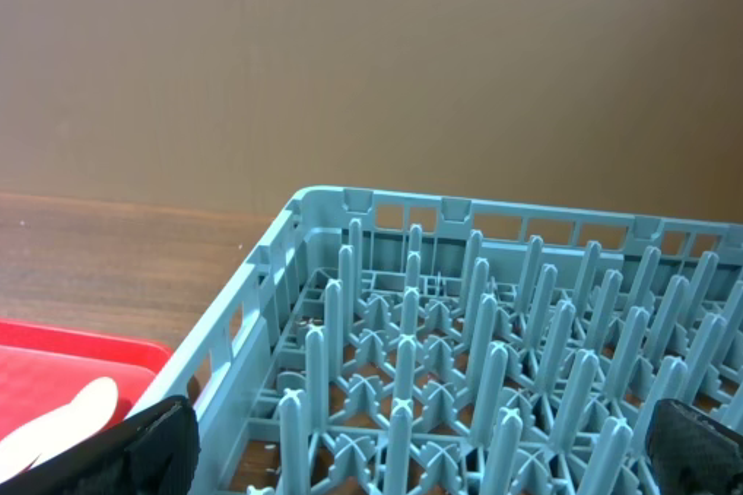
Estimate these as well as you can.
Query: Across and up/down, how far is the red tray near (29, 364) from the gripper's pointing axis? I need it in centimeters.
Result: In the gripper frame, pointing the fingers straight at the red tray near (29, 364) calls for a shift of 28.9 centimeters left and 14.9 centimeters down.
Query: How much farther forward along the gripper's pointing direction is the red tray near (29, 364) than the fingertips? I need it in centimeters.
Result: Along where the gripper points, the separation between its tips and the red tray near (29, 364) is 20.2 centimeters.
